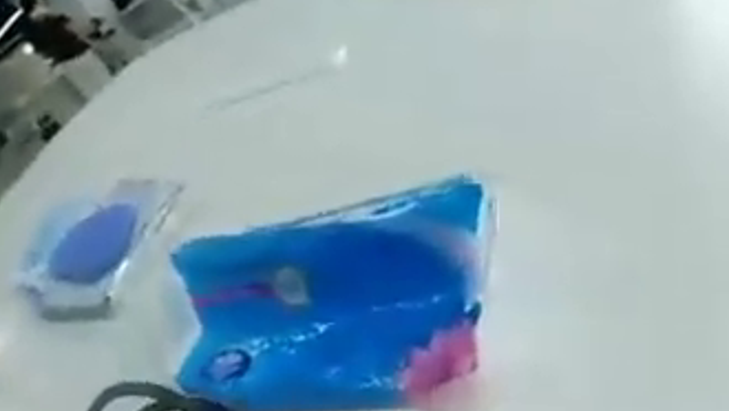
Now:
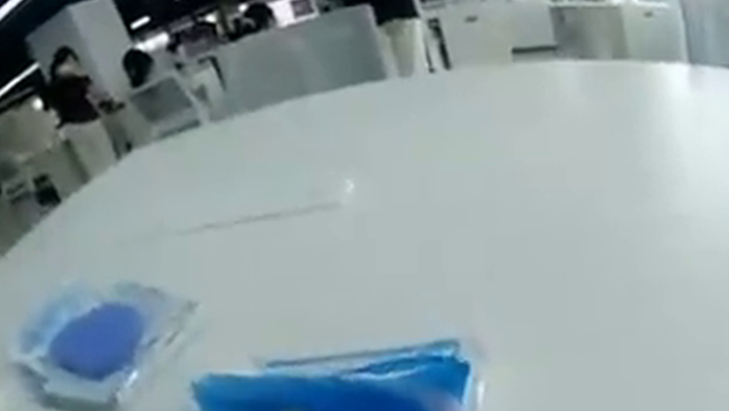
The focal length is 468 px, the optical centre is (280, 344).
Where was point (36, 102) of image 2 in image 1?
[26, 47]
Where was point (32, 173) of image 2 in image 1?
[34, 115]
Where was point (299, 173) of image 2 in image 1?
[290, 48]
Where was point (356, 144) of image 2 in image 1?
[347, 13]
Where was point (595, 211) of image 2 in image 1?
[609, 45]
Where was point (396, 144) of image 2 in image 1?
[388, 6]
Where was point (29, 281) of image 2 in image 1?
[33, 208]
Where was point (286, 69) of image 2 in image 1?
out of view
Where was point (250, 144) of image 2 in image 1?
[240, 33]
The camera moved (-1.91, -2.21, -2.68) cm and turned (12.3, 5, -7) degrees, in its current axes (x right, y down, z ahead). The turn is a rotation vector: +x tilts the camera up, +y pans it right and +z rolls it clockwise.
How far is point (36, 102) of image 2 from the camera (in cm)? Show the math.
Match in image 1: (26, 47)
Lens distortion: too large to triangulate
Depth by eye ≈ 392.8 cm
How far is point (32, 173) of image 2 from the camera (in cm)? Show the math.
Match in image 1: (34, 115)
Lens distortion: too large to triangulate
Depth by eye ≈ 397.5 cm
